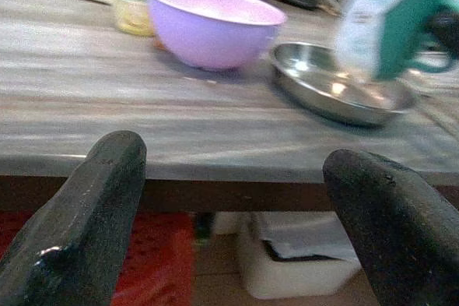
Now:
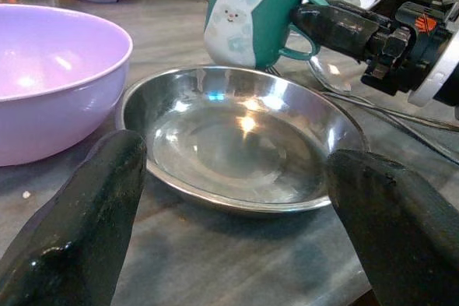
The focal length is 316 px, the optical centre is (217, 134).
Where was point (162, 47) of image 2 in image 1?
[285, 37]
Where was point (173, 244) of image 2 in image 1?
[289, 122]
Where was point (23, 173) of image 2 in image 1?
[209, 74]
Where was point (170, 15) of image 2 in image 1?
[292, 20]
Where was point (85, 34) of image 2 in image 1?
[251, 10]
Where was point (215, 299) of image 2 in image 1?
[310, 146]
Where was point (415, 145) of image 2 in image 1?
out of view
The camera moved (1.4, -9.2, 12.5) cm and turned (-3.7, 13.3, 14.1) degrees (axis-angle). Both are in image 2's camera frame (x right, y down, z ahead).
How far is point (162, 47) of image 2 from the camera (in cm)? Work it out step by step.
In image 1: (285, 37)
Lens distortion: small
Corrected for the turn = (285, 37) rotated by (3.7, -13.3, -14.1) degrees = (184, 11)
Parallax in y = 11 - 47 = -36 px
Pixels from centre = 11 - 134 = -123 px
Depth = (focal length * move down - pixels from centre * move ahead) / parallax = (316 * (-9.2) - (-123) * 12.5) / (-36) = (-2907.2 - (-1537.5)) / (-36) = -1369.7 / (-36) = 38.0 cm
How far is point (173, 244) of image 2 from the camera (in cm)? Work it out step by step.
In image 1: (289, 122)
Lens distortion: small
Corrected for the turn = (289, 122) rotated by (3.7, -13.3, -14.1) degrees = (208, 94)
Parallax in y = 94 - 244 = -150 px
Pixels from centre = 94 - 134 = -40 px
Depth = (focal length * move down - pixels from centre * move ahead) / parallax = (316 * (-9.2) - (-40) * 12.5) / (-150) = (-2907.2 - (-500)) / (-150) = -2407.2 / (-150) = 16.0 cm
